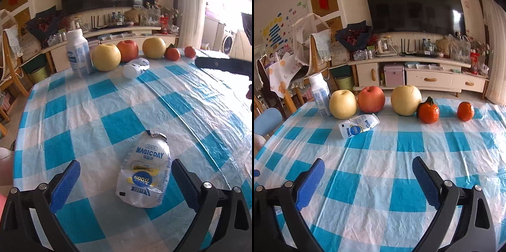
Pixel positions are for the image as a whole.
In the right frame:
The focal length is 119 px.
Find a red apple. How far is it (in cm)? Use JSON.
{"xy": [371, 99], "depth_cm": 29.3}
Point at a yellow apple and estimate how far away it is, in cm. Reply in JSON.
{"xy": [342, 103], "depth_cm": 28.9}
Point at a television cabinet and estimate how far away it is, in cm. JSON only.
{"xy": [418, 75], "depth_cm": 110.2}
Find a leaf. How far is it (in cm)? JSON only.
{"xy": [428, 100], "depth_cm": 24.7}
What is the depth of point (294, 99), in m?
1.435
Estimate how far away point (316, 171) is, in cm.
9.2
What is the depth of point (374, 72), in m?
1.210
